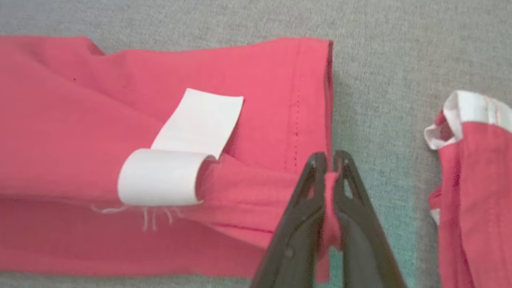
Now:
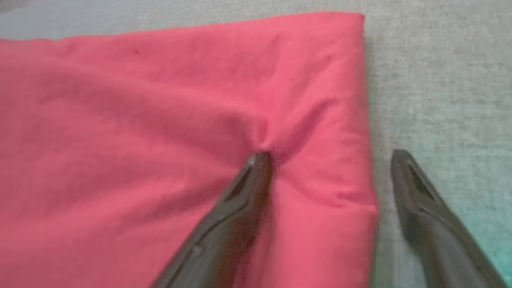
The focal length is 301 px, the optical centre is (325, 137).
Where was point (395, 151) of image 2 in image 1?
moved
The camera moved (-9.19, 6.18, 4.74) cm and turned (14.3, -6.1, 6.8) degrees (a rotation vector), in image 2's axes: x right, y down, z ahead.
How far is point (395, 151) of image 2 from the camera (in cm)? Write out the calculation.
Match in image 1: it moved, so can't triangulate
Depth ≈ 9.6 cm
